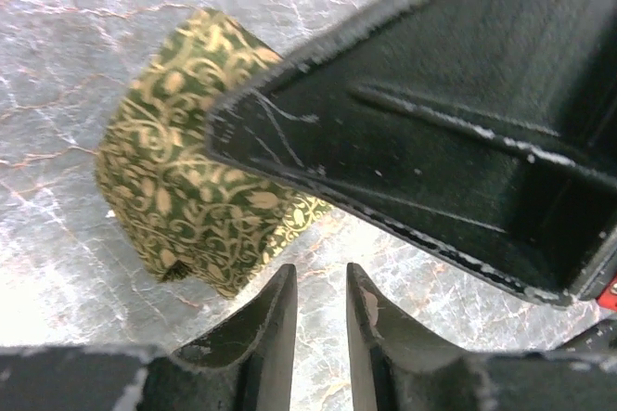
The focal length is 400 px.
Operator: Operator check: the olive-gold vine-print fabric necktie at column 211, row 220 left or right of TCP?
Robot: Left.
